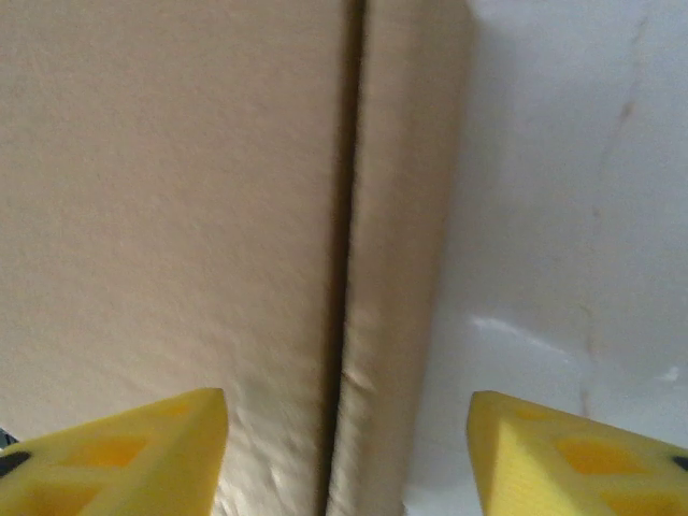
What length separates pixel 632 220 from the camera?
95 mm

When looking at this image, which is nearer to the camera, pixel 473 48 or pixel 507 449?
pixel 507 449

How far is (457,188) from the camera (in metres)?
0.11

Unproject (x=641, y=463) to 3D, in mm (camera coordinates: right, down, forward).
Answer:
(45, 31, 62)

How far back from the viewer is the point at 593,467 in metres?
0.07

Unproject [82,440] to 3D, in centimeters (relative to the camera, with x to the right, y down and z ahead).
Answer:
(-4.3, 3.0, 6.9)

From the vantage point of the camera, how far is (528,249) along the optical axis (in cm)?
10.8

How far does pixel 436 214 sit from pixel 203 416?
75 millimetres

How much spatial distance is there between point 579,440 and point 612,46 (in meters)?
0.08

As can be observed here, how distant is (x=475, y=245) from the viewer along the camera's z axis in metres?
0.11

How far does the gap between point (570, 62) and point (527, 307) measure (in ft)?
0.20

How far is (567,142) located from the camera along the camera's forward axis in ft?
0.32

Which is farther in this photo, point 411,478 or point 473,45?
point 411,478

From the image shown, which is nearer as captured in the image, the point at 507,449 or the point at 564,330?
the point at 507,449

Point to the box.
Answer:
(172,194)

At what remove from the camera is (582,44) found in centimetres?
9.2

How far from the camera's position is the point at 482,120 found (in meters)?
0.11

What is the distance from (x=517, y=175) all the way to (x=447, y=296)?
0.04 m
